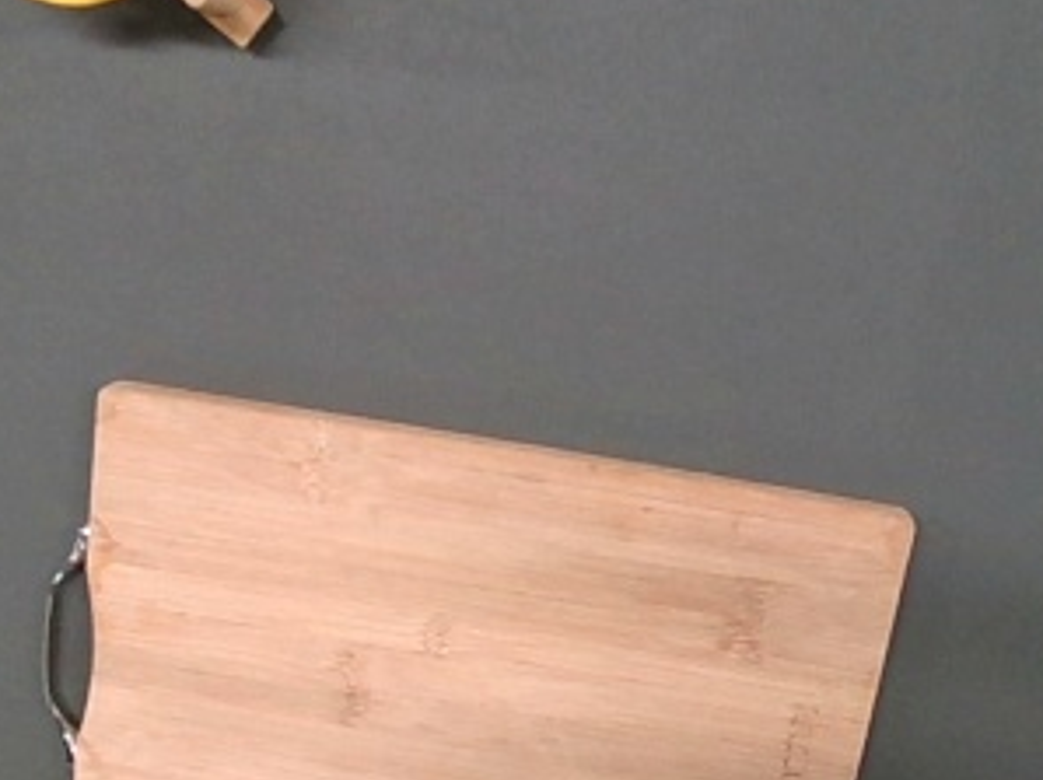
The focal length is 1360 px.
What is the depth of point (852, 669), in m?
0.548
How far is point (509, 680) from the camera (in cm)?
56.4
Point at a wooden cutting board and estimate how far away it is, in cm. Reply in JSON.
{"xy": [453, 704], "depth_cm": 57.0}
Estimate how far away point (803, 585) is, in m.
0.541
